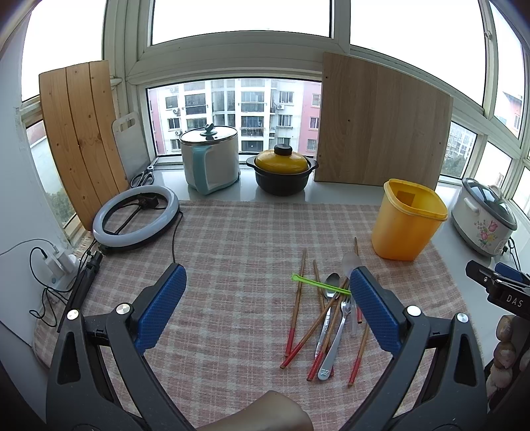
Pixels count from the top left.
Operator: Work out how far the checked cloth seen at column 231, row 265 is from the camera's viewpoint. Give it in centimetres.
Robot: Depth: 37.1 cm.
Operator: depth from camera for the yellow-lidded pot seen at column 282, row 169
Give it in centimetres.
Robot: Around 51.8 cm.
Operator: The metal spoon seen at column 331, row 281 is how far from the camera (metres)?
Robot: I'd estimate 0.334 m.
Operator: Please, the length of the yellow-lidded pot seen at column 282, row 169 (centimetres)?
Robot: Looks like 14.4 cm.
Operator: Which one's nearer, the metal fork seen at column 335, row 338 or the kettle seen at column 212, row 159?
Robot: The metal fork is closer.
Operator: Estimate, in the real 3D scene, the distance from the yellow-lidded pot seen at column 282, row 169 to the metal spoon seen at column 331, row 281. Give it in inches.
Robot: Straight line: 12.0 in.
